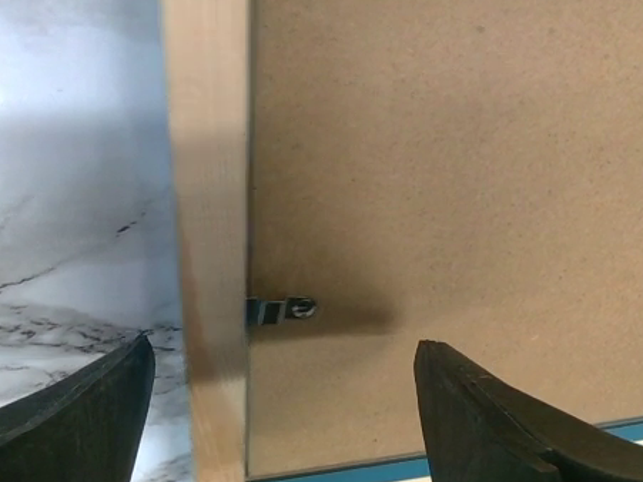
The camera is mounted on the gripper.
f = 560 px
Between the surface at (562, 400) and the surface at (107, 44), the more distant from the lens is the surface at (562, 400).
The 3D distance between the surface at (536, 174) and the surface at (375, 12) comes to 6.3 centimetres.
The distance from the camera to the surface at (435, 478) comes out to 12.8 centimetres.
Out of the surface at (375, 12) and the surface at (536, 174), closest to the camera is the surface at (375, 12).
